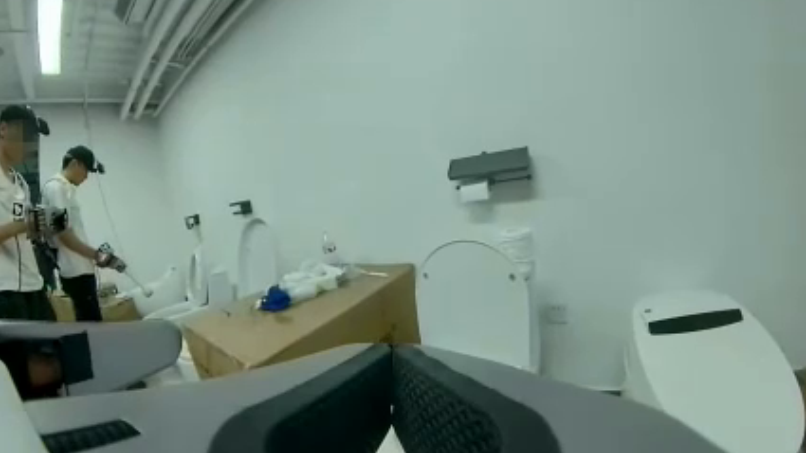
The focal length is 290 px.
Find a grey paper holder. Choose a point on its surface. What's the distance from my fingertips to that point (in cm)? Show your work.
Where the fingertips would meet: pixel (376, 341), depth ≈ 10.7 cm
Grey paper holder: pixel (501, 165), depth ≈ 93.5 cm
Ahead = object depth − fingertip depth = 93.5 − 10.7 = 82.8 cm
Right of the fingertips ≈ 37.0 cm
Down from the fingertips ≈ -18.8 cm
Total distance = √(ahead² + right² + down²) = √(82.8² + 37.0² + (-18.8)²) = 92.6 cm
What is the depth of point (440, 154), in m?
1.128
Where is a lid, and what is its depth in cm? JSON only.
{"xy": [473, 296], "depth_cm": 81.7}
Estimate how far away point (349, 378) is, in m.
0.083
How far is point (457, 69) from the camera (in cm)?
103.2
